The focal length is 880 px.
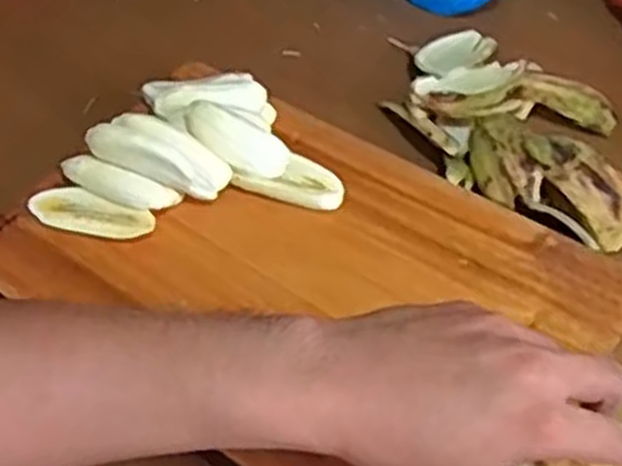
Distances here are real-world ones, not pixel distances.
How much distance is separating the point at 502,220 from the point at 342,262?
11.4 centimetres

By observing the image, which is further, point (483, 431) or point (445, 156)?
point (445, 156)

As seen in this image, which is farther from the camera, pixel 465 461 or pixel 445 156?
pixel 445 156

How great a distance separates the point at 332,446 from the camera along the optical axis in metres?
0.39

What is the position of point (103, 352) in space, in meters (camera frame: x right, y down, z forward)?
(-0.090, 0.052, 0.379)

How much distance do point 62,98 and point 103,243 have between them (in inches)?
13.81

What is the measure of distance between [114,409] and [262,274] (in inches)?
7.36

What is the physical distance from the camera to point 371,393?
385 millimetres

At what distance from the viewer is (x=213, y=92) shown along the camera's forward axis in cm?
60.2

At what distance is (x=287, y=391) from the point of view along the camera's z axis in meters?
0.37

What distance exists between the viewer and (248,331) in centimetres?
39.3

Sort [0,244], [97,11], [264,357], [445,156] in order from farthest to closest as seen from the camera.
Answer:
[97,11] → [445,156] → [0,244] → [264,357]

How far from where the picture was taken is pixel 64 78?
32.70 inches

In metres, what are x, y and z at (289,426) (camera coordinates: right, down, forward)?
(-0.010, 0.082, 0.380)

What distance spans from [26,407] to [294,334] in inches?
4.70

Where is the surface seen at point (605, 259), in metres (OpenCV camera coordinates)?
(0.184, 0.015, 0.585)

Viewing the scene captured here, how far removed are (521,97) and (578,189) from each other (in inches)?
4.43

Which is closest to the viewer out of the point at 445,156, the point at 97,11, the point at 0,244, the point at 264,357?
the point at 264,357

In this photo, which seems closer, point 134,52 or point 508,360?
point 508,360

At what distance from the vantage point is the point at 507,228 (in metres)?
0.59

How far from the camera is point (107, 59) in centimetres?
82.8

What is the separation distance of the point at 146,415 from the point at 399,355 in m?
0.11

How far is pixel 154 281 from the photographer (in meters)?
0.55
